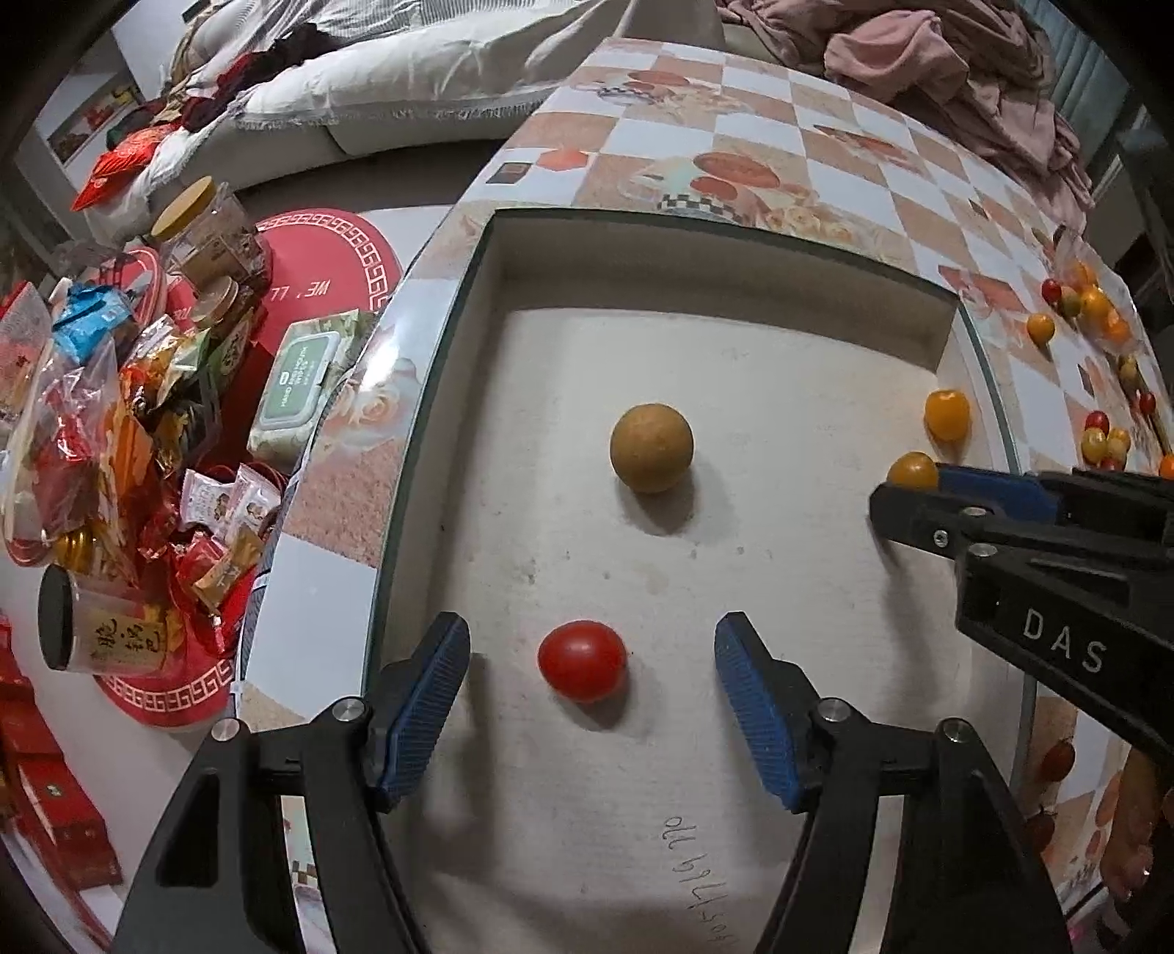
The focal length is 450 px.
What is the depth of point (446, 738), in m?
0.122
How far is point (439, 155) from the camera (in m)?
1.050
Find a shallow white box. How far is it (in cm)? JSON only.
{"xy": [469, 293], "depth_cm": 14.0}
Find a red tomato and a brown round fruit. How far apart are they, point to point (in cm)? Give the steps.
Red tomato: pixel (582, 660), depth: about 11.1 cm
Brown round fruit: pixel (650, 448), depth: about 12.7 cm
Difference in the image plane: about 5.9 cm
Depth difference = 12.7 - 11.1 = 1.6 cm
Straight-line distance = sqrt(difference in the image plane^2 + depth difference^2) = sqrt(5.9^2 + 1.6^2) = 6.1 cm
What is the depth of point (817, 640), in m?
0.129
